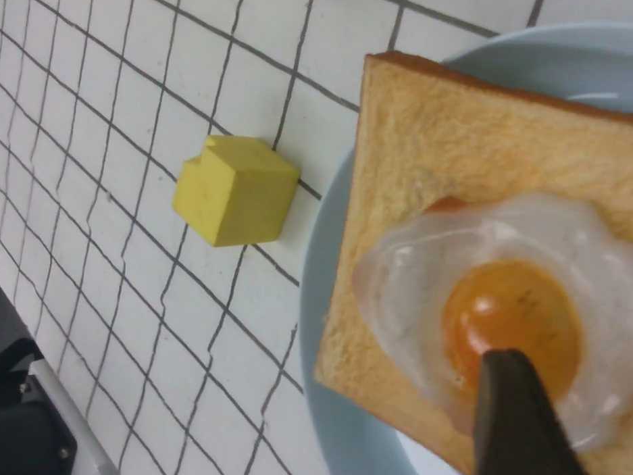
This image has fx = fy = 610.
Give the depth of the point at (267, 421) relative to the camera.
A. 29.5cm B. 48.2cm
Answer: A.
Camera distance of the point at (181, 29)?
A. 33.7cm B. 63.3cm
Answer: A.
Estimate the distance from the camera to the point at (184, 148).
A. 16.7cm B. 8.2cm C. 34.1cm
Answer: C.
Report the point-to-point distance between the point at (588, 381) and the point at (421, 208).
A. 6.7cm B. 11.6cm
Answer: A.
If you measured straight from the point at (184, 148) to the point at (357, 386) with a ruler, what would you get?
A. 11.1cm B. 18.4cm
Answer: B.
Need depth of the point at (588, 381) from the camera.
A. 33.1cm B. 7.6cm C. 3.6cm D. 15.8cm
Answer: D.
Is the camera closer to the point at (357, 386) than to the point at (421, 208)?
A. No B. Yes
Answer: A.
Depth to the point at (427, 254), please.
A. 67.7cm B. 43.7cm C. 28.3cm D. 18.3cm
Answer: D.
